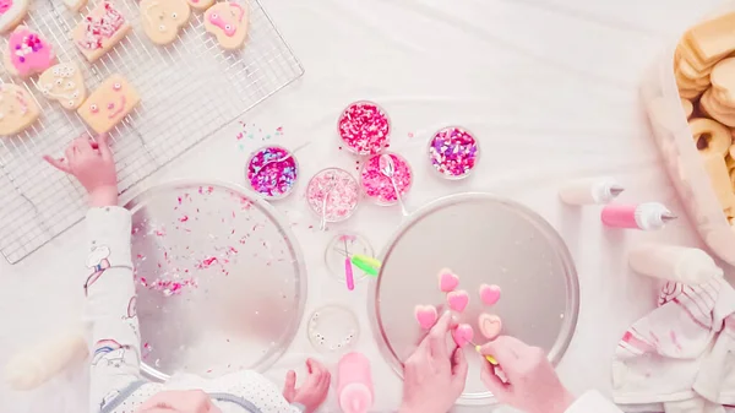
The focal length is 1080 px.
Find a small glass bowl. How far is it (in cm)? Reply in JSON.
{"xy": [452, 166], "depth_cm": 161.5}
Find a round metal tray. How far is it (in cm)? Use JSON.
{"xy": [477, 262], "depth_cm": 161.2}
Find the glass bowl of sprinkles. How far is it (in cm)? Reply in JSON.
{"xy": [272, 172], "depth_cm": 159.8}
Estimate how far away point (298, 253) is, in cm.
160.1
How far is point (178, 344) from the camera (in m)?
1.591
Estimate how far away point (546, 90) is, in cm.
165.0
